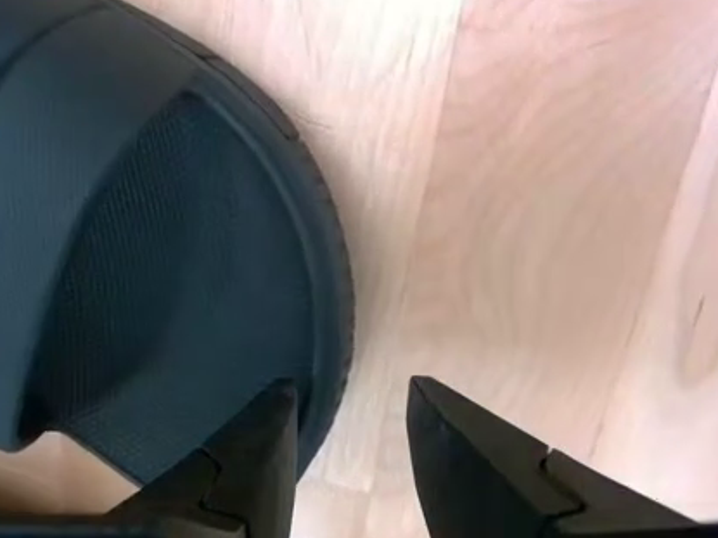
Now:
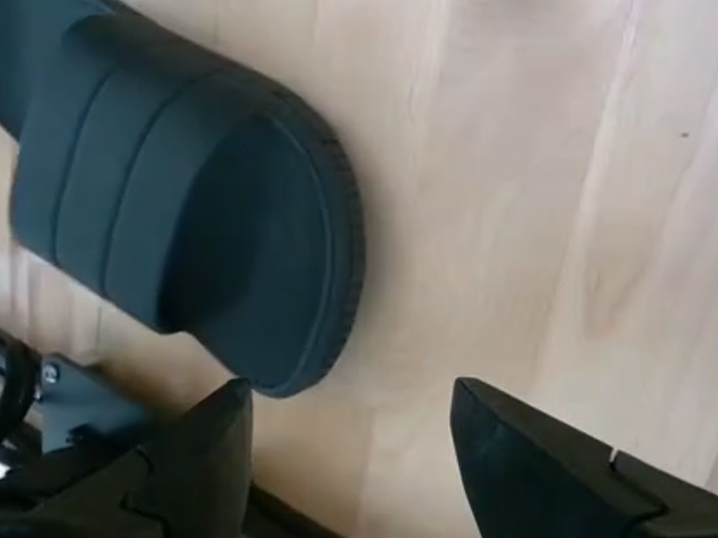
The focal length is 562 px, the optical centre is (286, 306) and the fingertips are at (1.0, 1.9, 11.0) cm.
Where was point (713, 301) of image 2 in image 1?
out of view
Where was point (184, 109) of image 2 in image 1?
[51, 75]
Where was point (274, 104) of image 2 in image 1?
[204, 73]
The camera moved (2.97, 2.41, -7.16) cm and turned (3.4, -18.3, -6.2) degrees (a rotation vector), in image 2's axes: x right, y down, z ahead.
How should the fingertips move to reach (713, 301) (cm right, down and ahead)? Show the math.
Match in image 1: out of view, so can't triangulate
Estimated depth ≈ 13.2 cm
Right of the camera ≈ 10.2 cm
Down from the camera ≈ -0.1 cm
Offset = (right, down, depth) − fingertips = (10.2, -0.1, 13.2) − (1.0, 1.9, 11.0) = (9.2, -2.0, 2.2) cm
If I closed now, would that point be between the fingertips? no
